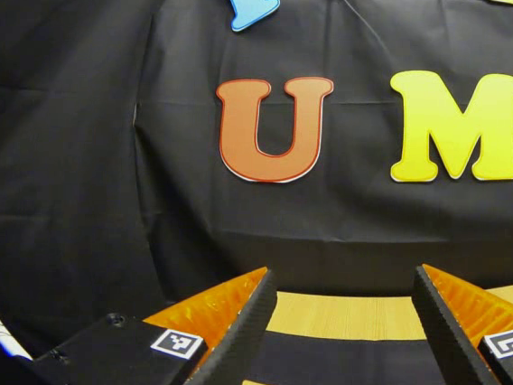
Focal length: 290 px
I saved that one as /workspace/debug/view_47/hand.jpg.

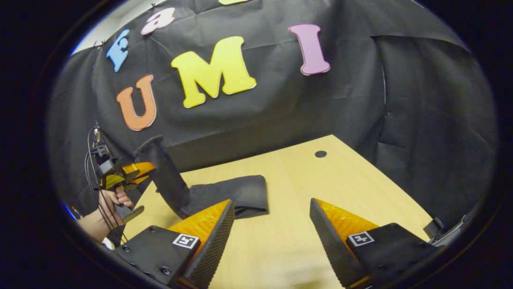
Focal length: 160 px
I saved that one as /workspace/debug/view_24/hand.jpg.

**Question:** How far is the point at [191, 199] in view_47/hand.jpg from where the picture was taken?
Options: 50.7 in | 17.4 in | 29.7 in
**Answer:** 29.7 in

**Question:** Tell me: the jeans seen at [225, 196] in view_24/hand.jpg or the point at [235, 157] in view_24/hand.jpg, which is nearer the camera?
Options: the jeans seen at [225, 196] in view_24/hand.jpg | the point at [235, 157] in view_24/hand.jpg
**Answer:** the jeans seen at [225, 196] in view_24/hand.jpg

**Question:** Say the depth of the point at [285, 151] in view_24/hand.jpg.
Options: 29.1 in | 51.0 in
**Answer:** 29.1 in

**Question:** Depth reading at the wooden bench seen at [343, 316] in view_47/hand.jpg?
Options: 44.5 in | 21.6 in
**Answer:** 21.6 in

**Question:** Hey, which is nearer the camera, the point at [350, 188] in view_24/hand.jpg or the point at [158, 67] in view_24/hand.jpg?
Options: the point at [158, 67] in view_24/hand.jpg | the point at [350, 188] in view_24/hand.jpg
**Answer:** the point at [350, 188] in view_24/hand.jpg

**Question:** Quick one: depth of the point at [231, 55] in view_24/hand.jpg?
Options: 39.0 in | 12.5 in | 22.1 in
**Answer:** 22.1 in

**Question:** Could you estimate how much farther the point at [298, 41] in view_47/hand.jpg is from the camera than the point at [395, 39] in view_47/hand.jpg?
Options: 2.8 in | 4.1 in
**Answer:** 4.1 in

